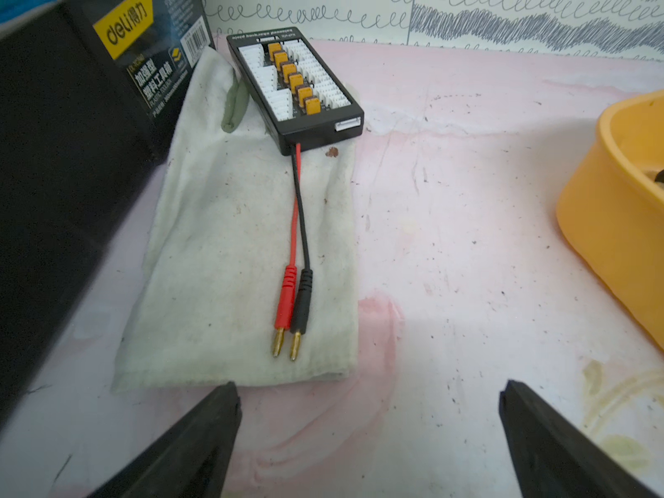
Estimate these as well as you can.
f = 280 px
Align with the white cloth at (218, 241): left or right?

Left

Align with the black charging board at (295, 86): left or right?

Left

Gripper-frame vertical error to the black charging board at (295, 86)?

9.1 centimetres up

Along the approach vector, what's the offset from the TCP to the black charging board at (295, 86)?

18.4 centimetres

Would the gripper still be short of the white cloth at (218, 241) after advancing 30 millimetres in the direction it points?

Yes

